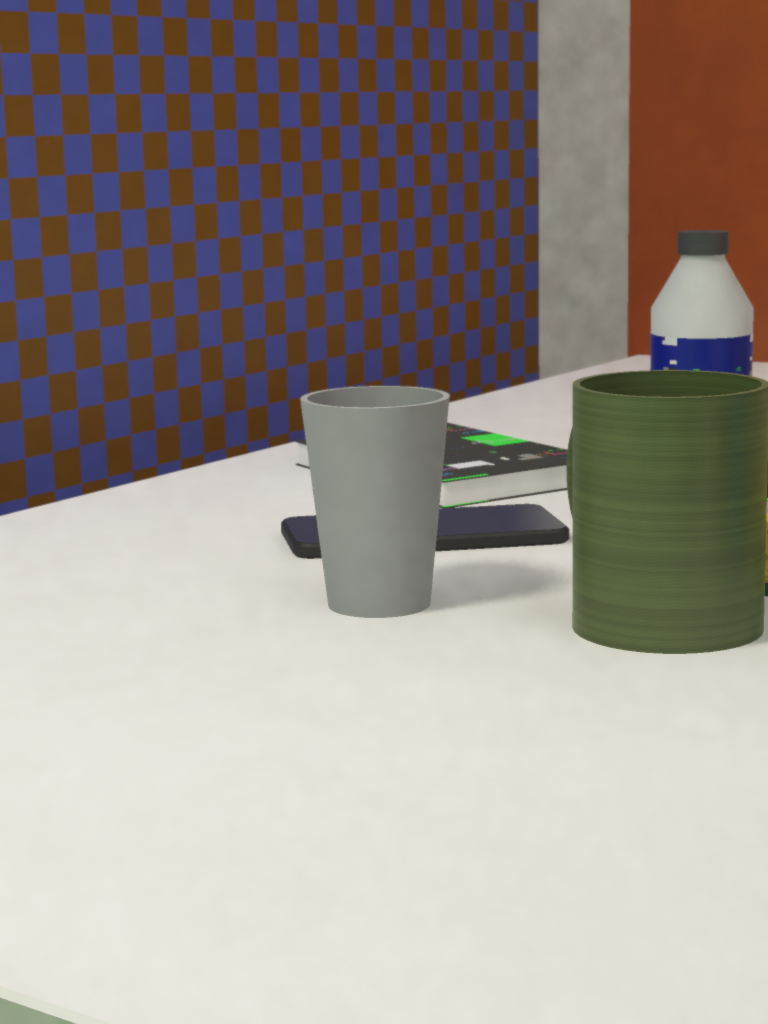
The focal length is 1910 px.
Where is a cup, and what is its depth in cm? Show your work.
Position in the image: (377, 494)
Edge pixels: (375, 386), (375, 617)
Span in the image = 617 - 386 = 231 px
Real span: about 11.1 cm
Depth = focal length * real span / span in the image = 1910 * 11.1 / 231 = 91.8 cm
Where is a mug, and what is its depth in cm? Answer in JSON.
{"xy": [668, 509], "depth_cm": 78.0}
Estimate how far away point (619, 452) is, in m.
0.783
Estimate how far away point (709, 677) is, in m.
0.759
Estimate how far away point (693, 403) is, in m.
0.770
